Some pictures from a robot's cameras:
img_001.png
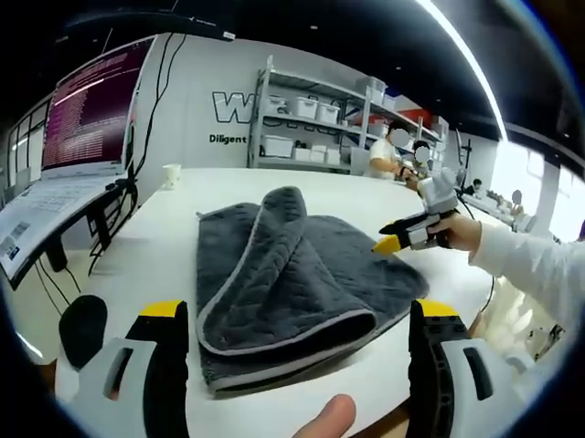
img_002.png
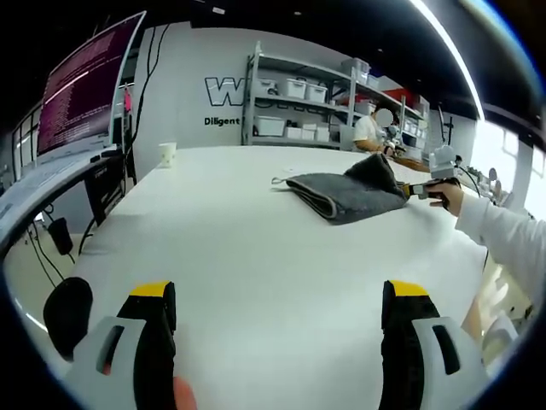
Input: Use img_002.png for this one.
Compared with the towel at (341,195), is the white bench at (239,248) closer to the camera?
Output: Yes.
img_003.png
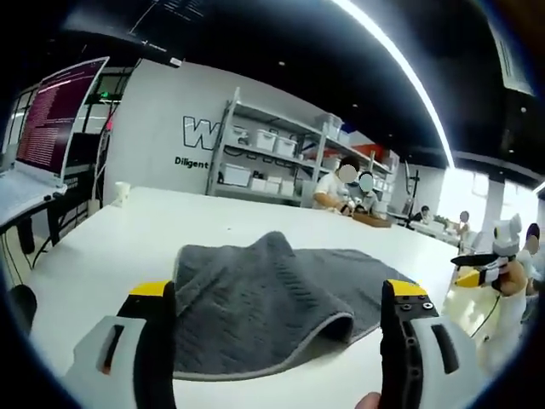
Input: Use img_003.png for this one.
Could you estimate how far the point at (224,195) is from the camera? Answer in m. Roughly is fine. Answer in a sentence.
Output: The distance between the lens and the point at (224,195) is 2.65 m.
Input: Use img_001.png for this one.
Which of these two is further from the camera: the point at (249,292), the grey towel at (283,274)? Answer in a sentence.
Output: From the camera's viewpoint, the farther of the point at (249,292) and the grey towel at (283,274) is the grey towel at (283,274).
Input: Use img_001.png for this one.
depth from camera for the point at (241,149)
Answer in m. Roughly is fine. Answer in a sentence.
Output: From where the picture was taken, the point at (241,149) is about 2.59 m away.
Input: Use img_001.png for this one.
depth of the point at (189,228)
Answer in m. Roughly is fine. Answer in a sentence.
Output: The camera is separated from the point at (189,228) by 0.35 m.
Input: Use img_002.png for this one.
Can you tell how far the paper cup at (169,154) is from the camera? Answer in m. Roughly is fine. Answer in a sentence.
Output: The range from the camera to the paper cup at (169,154) is 0.53 m.
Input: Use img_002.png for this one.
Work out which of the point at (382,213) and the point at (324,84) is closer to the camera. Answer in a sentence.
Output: Comparing how far the point at (382,213) and the point at (324,84) are from the camera, the nearer is the point at (382,213).
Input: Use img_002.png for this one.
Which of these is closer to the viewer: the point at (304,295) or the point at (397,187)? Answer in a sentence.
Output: For the point at (304,295) versus the point at (397,187), closer to the camera is the point at (304,295).
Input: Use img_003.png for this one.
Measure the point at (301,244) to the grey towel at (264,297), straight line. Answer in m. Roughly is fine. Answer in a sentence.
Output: The actual distance between the point at (301,244) and the grey towel at (264,297) is close to 0.33 m.
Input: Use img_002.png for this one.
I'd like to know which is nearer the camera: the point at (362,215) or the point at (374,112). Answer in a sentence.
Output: Between the point at (362,215) and the point at (374,112), the lens is nearest to the point at (362,215).
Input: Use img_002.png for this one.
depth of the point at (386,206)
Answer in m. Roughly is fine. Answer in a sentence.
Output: The point at (386,206) appears at a camera distance of 0.34 m.
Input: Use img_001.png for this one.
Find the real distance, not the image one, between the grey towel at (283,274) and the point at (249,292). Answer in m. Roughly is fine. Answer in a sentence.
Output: The grey towel at (283,274) and the point at (249,292) are 0.05 m apart.
